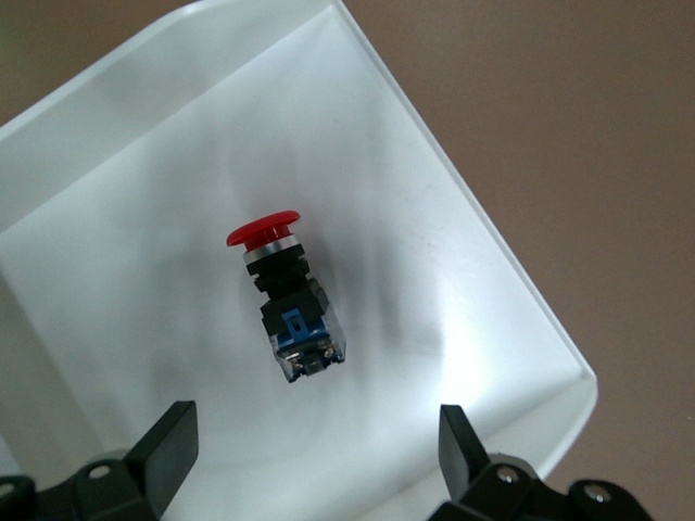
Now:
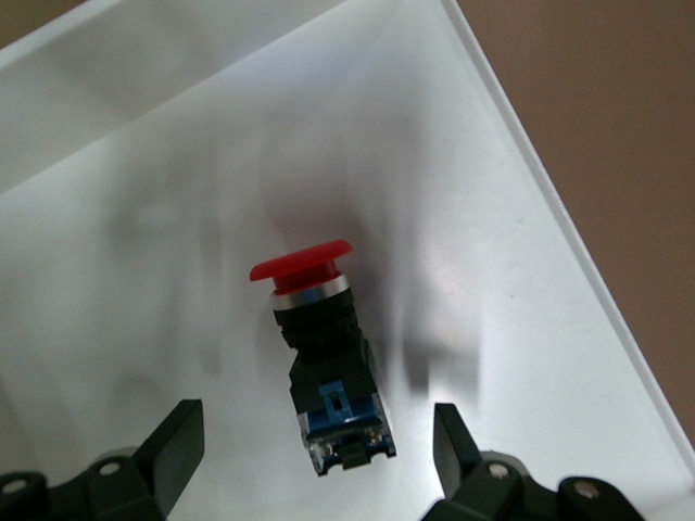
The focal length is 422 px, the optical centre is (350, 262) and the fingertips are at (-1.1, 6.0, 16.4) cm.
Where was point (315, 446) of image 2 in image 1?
[284, 360]
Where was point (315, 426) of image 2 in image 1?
[282, 344]
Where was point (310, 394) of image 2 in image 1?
[277, 321]
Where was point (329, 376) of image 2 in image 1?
[289, 306]
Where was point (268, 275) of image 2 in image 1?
[239, 239]
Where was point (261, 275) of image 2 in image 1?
[233, 239]
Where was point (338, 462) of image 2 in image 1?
[304, 373]
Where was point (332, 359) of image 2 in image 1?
[290, 294]
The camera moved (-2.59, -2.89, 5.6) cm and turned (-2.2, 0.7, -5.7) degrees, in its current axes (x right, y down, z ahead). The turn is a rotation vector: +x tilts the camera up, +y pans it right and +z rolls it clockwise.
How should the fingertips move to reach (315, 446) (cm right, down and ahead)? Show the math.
In image 1: (284, 360)
Lens distortion: small
Without the rotation = (284, 360) rotated by (2.2, -0.7, 5.7) degrees = (271, 336)
Parallax in y = 336 - 446 = -110 px
Pixels from centre = 336 - 262 = 74 px
Depth = (focal length × move down - pixels from centre × move ahead) / parallax = (422 × (-2.89) - 74 × 5.6) / (-110) = (-1219.58 - 414.4) / (-110) = -1633.98 / (-110) = 14.9 cm
Right of the camera = (x - centre x) × depth / focal length = (315 - 350) × 14.9 / 422 = -1.2 cm
Down from the camera = (y - centre y) × depth / focal length = (446 - 262) × 14.9 / 422 = 6.5 cm
Offset = (right, down, depth) - fingertips = (-1.2, 6.5, 14.9) - (-1.1, 6.0, 16.4) = (-0.1, 0.5, -1.5) cm
Would closing now pinch that exact spot? yes
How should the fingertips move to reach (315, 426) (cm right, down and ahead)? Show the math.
In image 1: (282, 344)
Lens distortion: small
Without the rotation = (282, 344) rotated by (2.2, -0.7, 5.7) degrees = (270, 320)
Parallax in y = 320 - 426 = -106 px
Pixels from centre = 320 - 262 = 58 px
Depth = (focal length × move down - pixels from centre × move ahead) / parallax = (422 × (-2.89) - 58 × 5.6) / (-106) = (-1219.58 - 324.8) / (-106) = -1544.38 / (-106) = 14.6 cm
Right of the camera = (x - centre x) × depth / focal length = (315 - 350) × 14.6 / 422 = -1.2 cm
Down from the camera = (y - centre y) × depth / focal length = (426 - 262) × 14.6 / 422 = 5.7 cm
Offset = (right, down, depth) - fingertips = (-1.2, 5.7, 14.6) - (-1.1, 6.0, 16.4) = (-0.1, -0.3, -1.8) cm
Would closing now pinch that exact spot? yes
